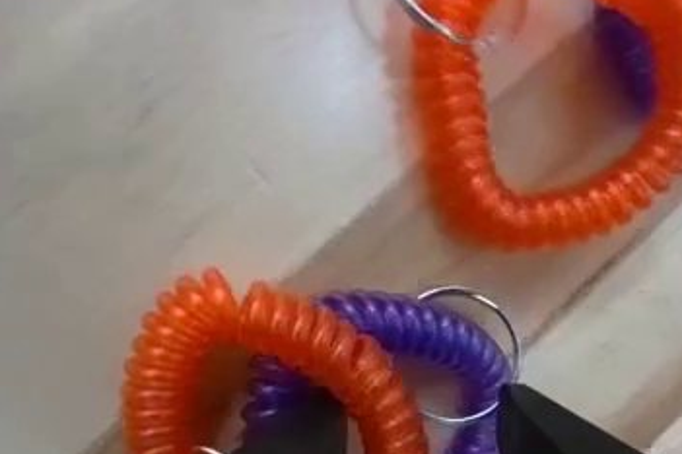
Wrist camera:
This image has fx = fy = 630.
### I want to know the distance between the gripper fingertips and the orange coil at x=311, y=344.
roughly 31 millimeters

